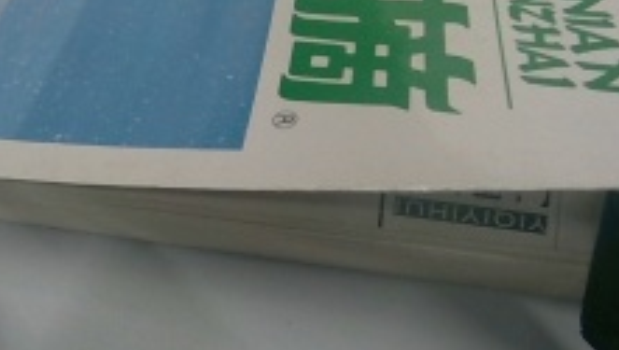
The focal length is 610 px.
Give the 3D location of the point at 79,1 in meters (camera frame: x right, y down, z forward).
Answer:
(-0.045, -0.034, 0.113)

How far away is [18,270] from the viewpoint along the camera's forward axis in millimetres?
106

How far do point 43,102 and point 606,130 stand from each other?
0.091 metres

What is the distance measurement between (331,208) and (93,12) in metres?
0.058

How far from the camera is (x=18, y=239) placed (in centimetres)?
10.9

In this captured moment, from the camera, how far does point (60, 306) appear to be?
0.104 m

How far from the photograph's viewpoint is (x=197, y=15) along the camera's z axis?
0.111m

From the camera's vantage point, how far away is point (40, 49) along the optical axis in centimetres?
10.7

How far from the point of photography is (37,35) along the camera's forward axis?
109 millimetres

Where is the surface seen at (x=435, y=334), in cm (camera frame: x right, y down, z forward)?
(2.1, 2.7, 10.6)

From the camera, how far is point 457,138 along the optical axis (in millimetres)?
96

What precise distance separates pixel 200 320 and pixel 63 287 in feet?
0.085

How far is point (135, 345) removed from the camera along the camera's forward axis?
101 mm

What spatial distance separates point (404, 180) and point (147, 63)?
0.161ft

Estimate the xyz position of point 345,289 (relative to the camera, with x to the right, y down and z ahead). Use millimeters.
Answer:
(6, 20, 109)

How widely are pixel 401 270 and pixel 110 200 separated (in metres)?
0.053

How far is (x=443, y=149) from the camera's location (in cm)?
9.5

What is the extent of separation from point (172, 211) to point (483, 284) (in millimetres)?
56
